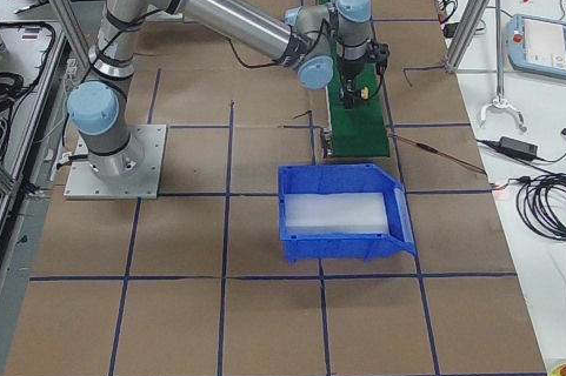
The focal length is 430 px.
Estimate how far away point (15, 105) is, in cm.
222.2
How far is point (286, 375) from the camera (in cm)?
95.0
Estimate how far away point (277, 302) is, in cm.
102.9
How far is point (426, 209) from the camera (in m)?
1.150
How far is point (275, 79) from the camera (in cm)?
139.5
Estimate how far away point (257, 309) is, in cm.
102.4
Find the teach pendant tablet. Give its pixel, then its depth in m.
(537, 45), 1.527 m
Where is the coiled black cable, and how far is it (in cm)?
(553, 206), 123.1 cm
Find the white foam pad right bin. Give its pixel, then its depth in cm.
(313, 213), 111.6 cm
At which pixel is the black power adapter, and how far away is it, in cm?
(510, 146), 132.9 cm
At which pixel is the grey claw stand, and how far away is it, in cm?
(500, 102), 141.9 cm
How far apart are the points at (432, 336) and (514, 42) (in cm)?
114.1
